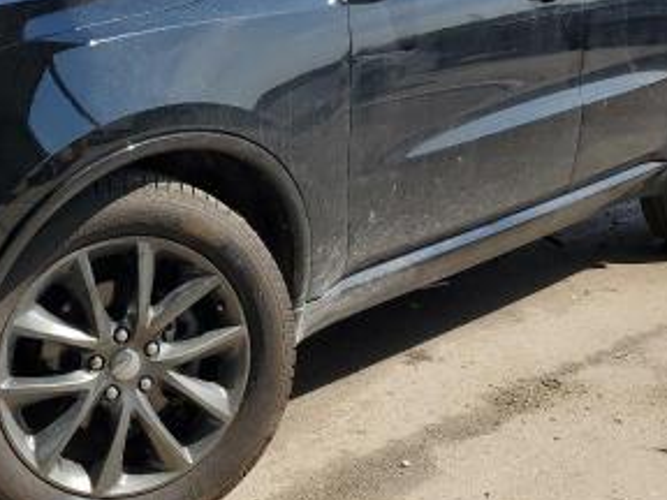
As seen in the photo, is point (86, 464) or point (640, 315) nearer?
point (86, 464)

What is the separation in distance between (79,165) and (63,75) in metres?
0.19

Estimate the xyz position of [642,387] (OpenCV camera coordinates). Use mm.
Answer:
(958, 425, 4015)

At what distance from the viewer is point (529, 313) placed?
4618 millimetres

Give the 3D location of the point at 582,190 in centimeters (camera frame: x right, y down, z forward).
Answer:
(83, -20, 425)

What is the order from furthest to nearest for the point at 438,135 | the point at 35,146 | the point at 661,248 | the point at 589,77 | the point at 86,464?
the point at 661,248
the point at 589,77
the point at 438,135
the point at 86,464
the point at 35,146

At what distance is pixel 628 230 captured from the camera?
581 centimetres

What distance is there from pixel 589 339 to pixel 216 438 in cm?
186

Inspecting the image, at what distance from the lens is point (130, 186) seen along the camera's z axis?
263 cm

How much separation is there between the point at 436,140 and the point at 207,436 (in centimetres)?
105

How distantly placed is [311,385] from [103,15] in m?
1.65

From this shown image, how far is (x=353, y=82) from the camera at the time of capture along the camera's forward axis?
3081 millimetres

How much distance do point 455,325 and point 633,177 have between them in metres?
0.84

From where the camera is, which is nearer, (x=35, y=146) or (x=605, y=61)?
(x=35, y=146)

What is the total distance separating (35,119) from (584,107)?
2.17 m

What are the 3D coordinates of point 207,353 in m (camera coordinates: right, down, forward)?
(-0.29, 0.24, 2.87)

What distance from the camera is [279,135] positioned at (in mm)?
2891

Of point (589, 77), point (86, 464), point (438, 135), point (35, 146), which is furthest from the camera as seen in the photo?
point (589, 77)

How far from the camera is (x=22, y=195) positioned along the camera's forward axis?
2.36 m

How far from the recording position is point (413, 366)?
4046 millimetres

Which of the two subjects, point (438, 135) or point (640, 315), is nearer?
point (438, 135)

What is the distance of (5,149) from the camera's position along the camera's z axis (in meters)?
2.33

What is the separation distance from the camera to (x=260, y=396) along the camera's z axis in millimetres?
3002
